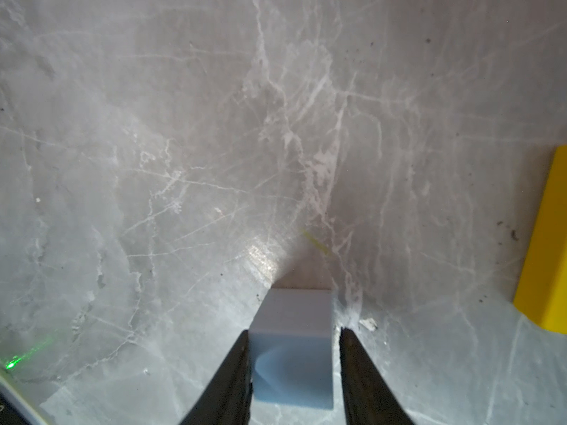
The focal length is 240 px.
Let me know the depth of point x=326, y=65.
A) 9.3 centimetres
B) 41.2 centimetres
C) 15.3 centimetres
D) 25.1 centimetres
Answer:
A
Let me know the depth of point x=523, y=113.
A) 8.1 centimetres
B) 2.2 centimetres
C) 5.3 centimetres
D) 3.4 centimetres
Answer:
A
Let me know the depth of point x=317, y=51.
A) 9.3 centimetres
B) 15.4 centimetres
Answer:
A
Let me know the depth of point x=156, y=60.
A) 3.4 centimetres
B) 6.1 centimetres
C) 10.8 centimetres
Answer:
C
